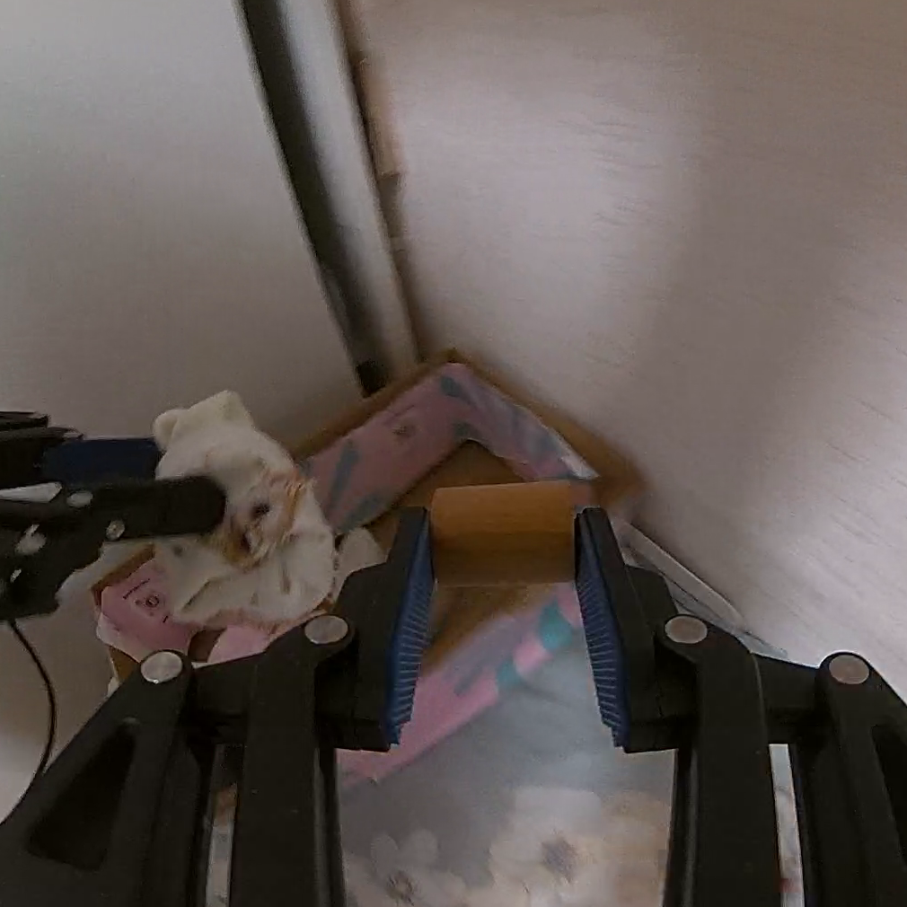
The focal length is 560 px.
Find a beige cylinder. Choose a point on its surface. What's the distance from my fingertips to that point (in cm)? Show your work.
Where the fingertips would meet: pixel (503, 532), depth ≈ 12.9 cm
Beige cylinder: pixel (492, 535), depth ≈ 10.9 cm
Ahead = object depth - fingertip depth = 10.9 - 12.9 = -2.0 cm
Right of the fingertips ≈ -0.2 cm
Down from the fingertips ≈ -0.5 cm
Straight-line distance = sqrt(ahead^2 + right^2 + down^2) = sqrt((-2.0)^2 + (-0.2)^2 + (-0.5)^2) = 2.1 cm
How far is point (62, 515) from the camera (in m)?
0.128
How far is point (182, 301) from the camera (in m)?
0.287
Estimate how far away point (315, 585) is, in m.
0.221
